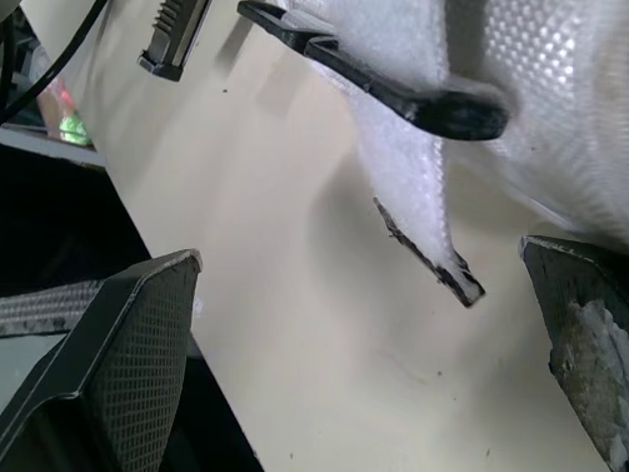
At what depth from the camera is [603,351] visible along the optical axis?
0.070 metres

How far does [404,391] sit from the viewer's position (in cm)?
12.7

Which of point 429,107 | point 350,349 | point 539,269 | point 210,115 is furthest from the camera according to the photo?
point 210,115

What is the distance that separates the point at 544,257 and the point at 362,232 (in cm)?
6.1

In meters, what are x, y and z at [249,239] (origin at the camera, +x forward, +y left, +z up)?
(0.171, 0.022, -0.001)

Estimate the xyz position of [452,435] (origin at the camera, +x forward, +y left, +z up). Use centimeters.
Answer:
(11.7, -3.3, -4.8)

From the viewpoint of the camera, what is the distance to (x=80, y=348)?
6.6cm

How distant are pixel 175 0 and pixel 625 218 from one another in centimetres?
16.6

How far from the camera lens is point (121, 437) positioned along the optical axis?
0.067m

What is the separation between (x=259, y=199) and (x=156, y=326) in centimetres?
9.4

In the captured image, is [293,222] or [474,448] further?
[293,222]

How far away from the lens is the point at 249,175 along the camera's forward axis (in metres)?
0.175

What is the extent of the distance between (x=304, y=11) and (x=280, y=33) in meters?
0.012

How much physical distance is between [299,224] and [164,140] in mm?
92

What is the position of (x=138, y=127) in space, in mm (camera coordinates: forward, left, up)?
(231, 83, 52)

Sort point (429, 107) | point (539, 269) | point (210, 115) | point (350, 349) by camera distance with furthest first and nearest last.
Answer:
1. point (210, 115)
2. point (350, 349)
3. point (539, 269)
4. point (429, 107)

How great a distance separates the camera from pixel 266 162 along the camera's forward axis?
6.68 inches

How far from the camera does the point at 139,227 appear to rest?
219 millimetres

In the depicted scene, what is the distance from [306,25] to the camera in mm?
95

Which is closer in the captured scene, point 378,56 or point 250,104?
point 378,56

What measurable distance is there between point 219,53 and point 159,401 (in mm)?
153

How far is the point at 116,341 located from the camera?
6.7 cm
